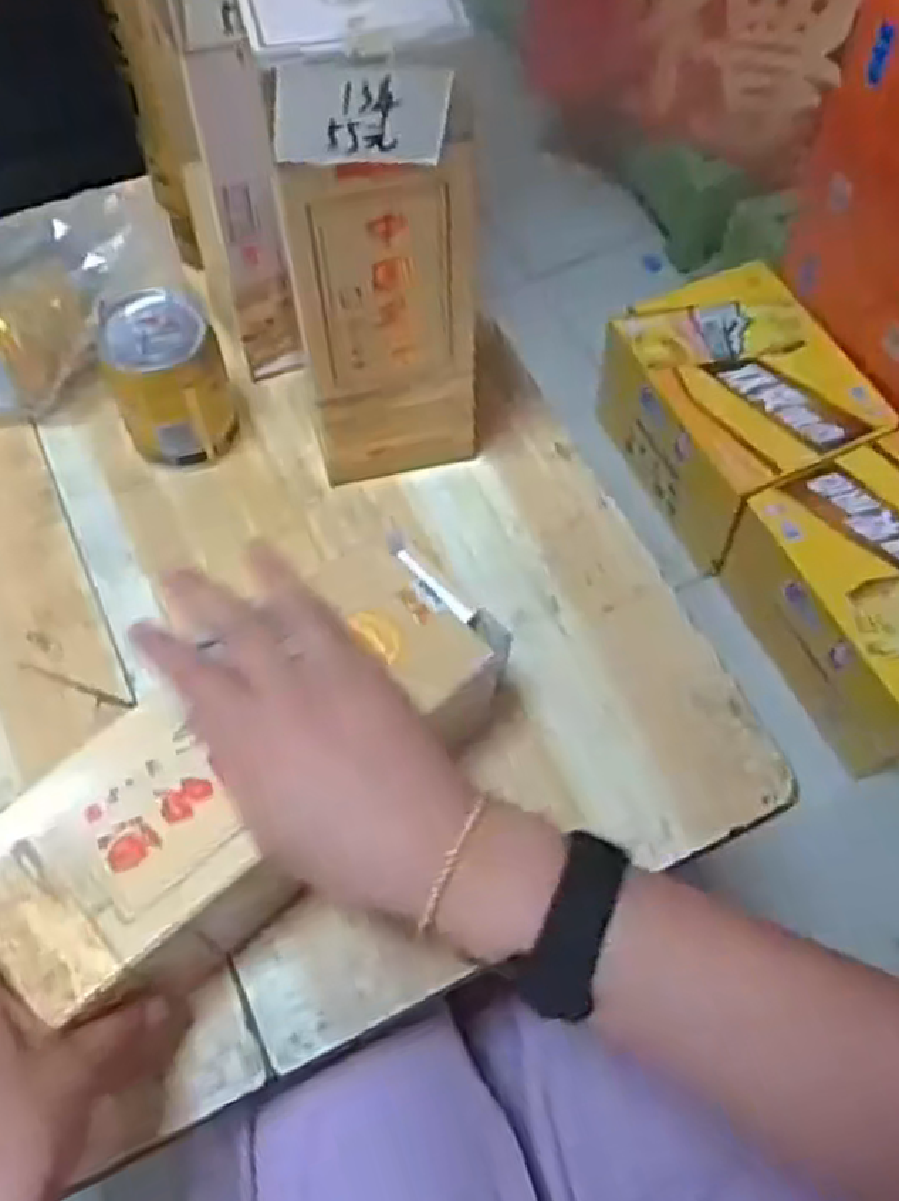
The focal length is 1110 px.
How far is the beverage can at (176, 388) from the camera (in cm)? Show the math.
Edge pixels: (138, 291), (197, 466)
Physical size: about 10.7 cm
Size in the image = sqrt((197 - 138)^2 + (466 - 291)^2) = 185 px
Distance from the camera = focal length * physical size / size in the image = 1110 * 10.7 / 185 = 64.2 cm
